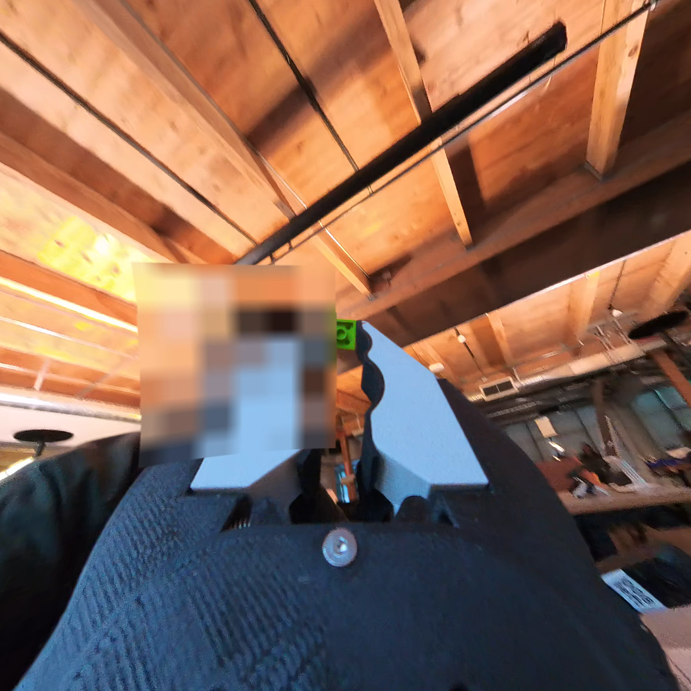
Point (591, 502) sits 4 ft from the camera.
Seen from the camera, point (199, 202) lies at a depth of 8 ft.
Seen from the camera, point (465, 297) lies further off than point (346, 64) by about 4 ft.
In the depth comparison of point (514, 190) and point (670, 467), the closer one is point (514, 190).
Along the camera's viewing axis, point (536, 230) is 9 ft out.
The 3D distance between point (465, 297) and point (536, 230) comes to 3 ft.
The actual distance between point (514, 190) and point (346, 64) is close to 7 ft.
